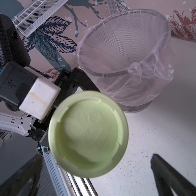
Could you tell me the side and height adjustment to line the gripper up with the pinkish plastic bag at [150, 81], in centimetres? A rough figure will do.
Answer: 13 centimeters to the right, 0 centimeters up
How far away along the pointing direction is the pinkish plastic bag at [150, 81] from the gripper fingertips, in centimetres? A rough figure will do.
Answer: About 19 centimeters
